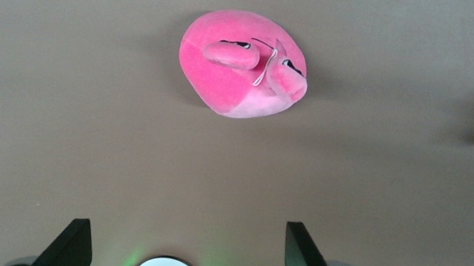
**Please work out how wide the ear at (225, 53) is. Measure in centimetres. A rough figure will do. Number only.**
3

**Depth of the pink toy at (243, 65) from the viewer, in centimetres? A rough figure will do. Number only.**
36

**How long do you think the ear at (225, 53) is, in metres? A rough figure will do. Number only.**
0.06

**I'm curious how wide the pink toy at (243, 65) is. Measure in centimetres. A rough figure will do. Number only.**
17

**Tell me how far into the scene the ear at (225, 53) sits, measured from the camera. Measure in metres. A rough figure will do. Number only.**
0.36

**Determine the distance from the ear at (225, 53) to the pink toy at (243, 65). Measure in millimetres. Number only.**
24

